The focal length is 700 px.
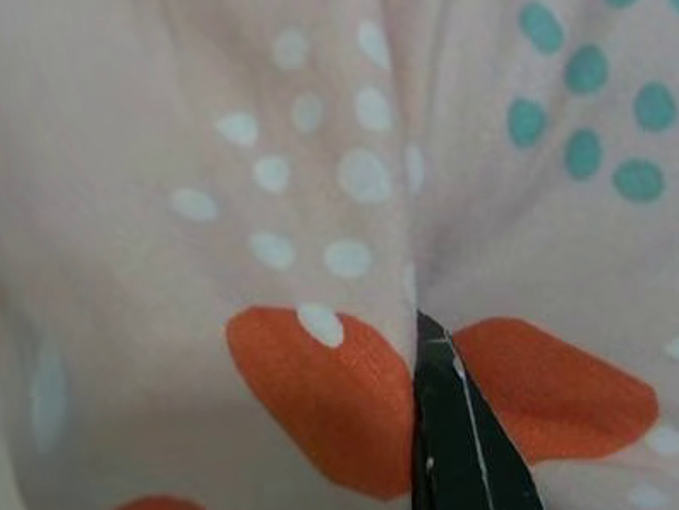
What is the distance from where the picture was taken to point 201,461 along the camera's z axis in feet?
0.23

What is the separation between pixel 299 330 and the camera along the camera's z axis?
76 mm

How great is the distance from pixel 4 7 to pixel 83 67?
17 mm

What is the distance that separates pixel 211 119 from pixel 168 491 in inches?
1.79

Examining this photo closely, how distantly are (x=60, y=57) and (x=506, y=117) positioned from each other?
62 mm

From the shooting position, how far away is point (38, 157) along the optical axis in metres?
0.09

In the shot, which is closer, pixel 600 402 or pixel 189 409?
pixel 189 409

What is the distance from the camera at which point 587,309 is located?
0.333ft

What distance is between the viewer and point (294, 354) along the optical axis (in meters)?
0.07

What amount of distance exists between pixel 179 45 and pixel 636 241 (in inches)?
2.78

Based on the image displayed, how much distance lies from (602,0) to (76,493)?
0.321 ft

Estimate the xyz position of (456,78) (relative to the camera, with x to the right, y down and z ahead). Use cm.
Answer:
(1.7, -2.5, 10.1)

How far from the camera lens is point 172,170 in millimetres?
84

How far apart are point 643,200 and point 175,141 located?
6.8cm

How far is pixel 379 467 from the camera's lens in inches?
2.76

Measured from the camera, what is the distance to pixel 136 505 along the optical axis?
0.07 metres

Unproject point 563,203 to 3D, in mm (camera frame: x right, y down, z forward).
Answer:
(33, -8, 105)

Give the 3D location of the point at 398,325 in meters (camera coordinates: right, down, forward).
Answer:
(0.007, 0.008, 0.079)

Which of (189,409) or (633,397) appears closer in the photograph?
(189,409)

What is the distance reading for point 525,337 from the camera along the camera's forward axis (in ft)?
0.33
